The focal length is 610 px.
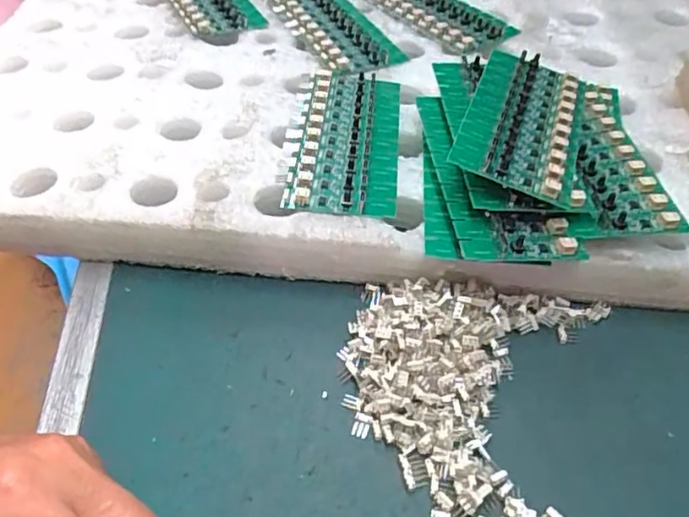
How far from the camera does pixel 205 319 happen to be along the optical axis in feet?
1.049

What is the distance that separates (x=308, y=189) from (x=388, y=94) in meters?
0.121

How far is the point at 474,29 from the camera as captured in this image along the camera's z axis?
0.482 meters

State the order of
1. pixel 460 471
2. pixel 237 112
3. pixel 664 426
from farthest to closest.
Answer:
pixel 237 112 → pixel 664 426 → pixel 460 471

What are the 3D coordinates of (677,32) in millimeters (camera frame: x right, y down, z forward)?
(255, -173, 482)

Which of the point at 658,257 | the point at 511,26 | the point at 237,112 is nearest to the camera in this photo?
the point at 658,257

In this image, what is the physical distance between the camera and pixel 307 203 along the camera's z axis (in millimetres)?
333

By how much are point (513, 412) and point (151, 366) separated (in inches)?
6.97

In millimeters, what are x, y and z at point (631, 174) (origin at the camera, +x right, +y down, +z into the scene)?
(157, -46, 342)

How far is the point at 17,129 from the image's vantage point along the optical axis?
1.244ft

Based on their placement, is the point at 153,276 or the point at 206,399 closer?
the point at 206,399

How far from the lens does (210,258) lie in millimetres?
334

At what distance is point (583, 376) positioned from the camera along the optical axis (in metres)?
0.306

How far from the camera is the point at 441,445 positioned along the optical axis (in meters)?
0.269

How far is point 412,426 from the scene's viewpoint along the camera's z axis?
0.275 m

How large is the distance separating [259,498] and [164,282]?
0.138 meters

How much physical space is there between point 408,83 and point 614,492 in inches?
11.40

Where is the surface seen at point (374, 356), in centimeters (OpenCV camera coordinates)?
(1.4, 4.8, 30.1)

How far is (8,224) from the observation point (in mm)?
324

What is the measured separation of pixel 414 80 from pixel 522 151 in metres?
0.140

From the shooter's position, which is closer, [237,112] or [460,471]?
[460,471]

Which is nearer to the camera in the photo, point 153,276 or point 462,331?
point 462,331

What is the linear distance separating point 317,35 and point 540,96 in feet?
0.581
